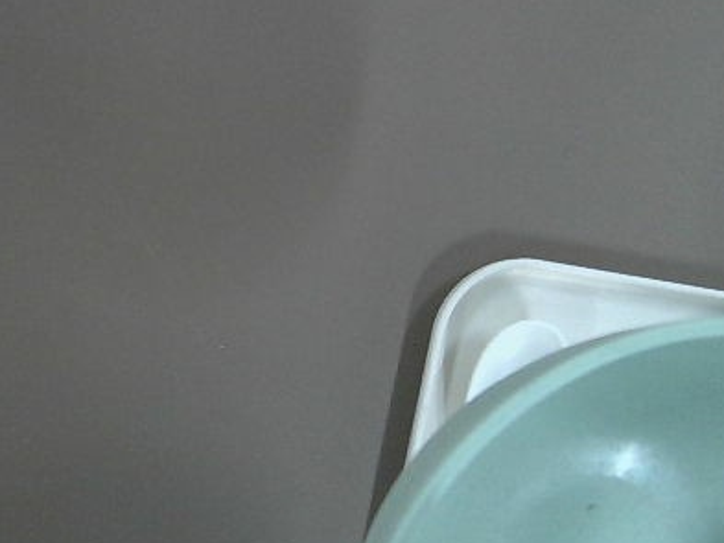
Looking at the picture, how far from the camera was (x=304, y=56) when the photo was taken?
31.8 centimetres

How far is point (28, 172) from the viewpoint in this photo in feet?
0.988

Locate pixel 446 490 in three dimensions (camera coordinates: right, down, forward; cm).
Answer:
(1.7, 4.5, 18.0)

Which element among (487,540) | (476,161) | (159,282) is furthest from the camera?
(476,161)

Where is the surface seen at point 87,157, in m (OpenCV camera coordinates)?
(-0.100, -0.042, 0.305)

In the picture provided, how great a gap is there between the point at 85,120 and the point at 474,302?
16.5 cm

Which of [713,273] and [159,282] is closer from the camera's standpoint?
[159,282]

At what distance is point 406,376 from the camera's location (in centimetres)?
34.8

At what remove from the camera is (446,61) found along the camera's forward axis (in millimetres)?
332

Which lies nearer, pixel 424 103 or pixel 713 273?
pixel 424 103

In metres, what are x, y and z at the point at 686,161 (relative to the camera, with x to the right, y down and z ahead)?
(0.131, -0.045, 0.362)

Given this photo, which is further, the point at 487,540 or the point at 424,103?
the point at 424,103

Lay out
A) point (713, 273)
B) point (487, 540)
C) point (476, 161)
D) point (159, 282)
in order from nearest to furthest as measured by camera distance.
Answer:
point (487, 540) → point (159, 282) → point (476, 161) → point (713, 273)

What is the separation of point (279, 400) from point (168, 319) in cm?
5.4

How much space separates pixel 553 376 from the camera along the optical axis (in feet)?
0.612

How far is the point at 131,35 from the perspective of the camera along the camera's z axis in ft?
0.991

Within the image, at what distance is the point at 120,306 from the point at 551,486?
0.179 metres

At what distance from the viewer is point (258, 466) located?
33.9 cm

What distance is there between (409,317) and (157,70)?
0.136 meters

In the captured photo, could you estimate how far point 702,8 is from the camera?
35.3 cm

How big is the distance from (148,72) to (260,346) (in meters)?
0.112

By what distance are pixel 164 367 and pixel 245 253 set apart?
0.176 feet

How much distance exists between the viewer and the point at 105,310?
316mm
